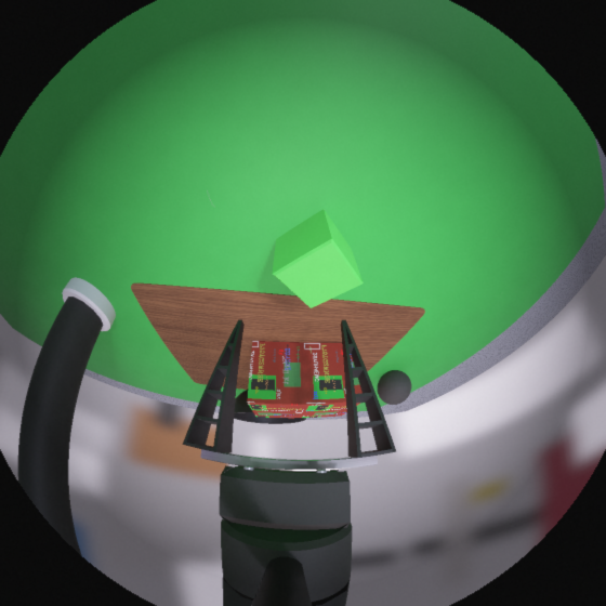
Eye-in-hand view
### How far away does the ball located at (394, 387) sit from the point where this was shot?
About 12.4 inches.

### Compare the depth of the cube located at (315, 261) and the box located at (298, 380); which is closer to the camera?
The cube.

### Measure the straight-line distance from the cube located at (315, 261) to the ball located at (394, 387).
About 11.9 inches.

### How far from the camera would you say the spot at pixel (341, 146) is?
About 3.8 inches.

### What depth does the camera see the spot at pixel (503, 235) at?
About 5.2 inches.

